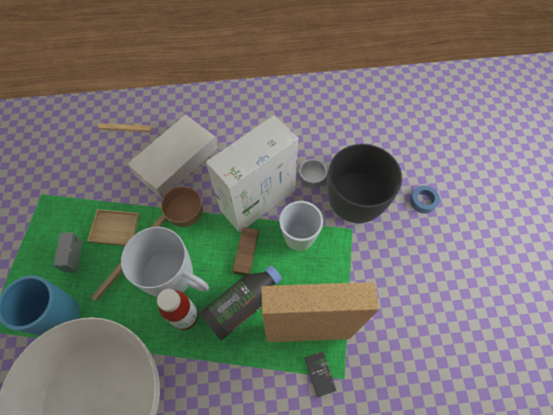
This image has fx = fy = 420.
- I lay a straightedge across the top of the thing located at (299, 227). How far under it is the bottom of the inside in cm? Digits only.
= 7.3
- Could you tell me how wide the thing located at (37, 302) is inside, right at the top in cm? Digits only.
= 7.1
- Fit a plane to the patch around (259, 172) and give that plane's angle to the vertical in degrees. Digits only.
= 1
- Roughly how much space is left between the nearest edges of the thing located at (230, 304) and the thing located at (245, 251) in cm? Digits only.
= 0.8
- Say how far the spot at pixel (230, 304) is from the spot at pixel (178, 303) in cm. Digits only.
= 8.9
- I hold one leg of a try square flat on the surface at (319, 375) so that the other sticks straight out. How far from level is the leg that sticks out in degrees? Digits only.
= 90
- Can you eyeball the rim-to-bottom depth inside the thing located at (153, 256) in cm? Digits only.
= 9.2
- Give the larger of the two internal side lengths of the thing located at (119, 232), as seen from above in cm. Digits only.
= 7.5
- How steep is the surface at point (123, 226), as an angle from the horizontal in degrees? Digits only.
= 0
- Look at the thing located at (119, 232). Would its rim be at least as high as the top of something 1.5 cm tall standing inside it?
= no
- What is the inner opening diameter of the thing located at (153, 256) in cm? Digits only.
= 9.6
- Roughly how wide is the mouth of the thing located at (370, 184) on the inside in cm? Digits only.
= 11.9
